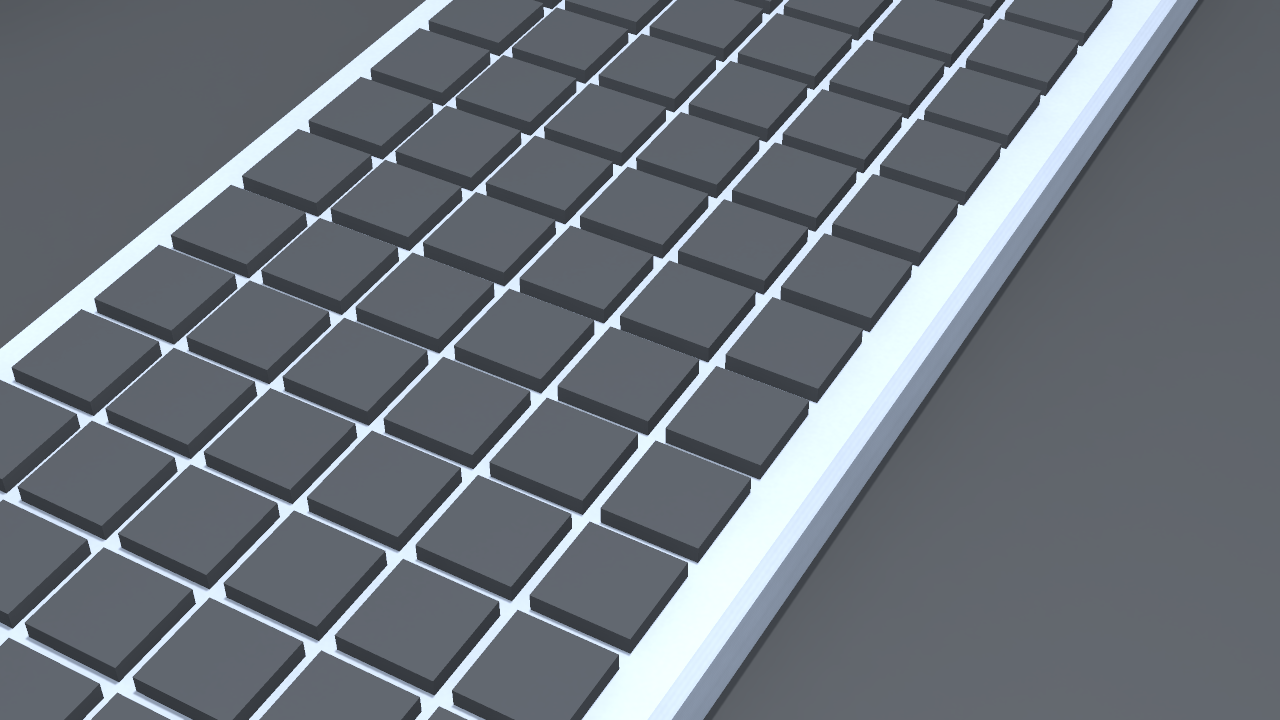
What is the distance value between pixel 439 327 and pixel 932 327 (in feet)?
0.26

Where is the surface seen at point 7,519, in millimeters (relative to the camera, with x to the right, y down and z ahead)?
(-90, 23, 286)

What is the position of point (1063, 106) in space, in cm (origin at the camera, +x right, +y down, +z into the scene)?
(7.7, -4.6, 36.6)

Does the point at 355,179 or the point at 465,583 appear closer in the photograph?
the point at 465,583

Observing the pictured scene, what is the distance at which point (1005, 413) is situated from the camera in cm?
32.6

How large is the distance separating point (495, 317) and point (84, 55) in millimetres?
137

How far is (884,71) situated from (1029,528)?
102mm

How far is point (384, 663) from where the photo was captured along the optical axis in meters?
0.27

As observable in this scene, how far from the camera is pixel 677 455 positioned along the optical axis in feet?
0.97

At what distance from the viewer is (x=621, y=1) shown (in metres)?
0.39

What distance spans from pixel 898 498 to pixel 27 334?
0.463ft

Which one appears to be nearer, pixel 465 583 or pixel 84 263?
pixel 465 583

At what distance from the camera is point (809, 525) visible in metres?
0.29

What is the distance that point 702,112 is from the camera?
36.2 centimetres

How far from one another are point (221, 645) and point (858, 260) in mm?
123

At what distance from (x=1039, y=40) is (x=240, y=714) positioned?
0.20 meters

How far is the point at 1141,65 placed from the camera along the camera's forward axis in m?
0.39

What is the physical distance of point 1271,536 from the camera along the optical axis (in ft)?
1.00

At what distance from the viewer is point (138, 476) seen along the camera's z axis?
0.959ft

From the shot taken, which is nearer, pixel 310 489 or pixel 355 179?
pixel 310 489

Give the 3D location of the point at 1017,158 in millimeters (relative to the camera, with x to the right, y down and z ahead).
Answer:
(67, -36, 354)
